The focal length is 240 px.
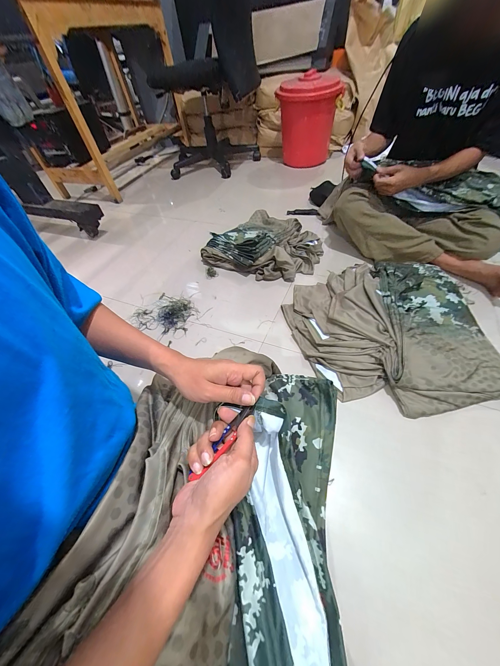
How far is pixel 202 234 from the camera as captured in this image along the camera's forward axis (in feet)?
3.623

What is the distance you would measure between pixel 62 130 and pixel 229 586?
70.65 inches

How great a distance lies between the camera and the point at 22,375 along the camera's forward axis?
0.658 ft

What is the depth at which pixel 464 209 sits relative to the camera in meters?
0.803

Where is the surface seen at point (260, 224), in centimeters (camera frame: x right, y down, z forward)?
(4.6, -47.4, 104.7)

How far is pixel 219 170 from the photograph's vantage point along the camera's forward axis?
4.849ft

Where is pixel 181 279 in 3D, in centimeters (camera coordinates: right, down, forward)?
(-26.4, -20.5, 92.4)

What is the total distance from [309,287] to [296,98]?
1.121 m

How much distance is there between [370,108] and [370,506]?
72.62 inches

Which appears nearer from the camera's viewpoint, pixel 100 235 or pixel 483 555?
pixel 483 555

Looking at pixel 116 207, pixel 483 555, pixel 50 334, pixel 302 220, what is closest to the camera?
pixel 50 334

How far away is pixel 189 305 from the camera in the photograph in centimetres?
81.6

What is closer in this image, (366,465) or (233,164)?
(366,465)

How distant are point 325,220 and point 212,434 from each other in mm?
1073

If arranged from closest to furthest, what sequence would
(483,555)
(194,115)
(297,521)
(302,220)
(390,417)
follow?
1. (297,521)
2. (483,555)
3. (390,417)
4. (302,220)
5. (194,115)

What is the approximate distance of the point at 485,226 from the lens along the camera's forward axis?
707 mm

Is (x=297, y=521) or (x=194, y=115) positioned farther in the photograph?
(x=194, y=115)

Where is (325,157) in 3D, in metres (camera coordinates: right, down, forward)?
(0.512, -1.193, 1.634)

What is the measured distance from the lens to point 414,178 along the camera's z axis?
0.745 meters

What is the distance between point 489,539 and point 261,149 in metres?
2.089

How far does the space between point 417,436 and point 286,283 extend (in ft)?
1.876

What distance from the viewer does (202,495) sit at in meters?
0.251

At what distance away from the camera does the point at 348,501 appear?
476mm
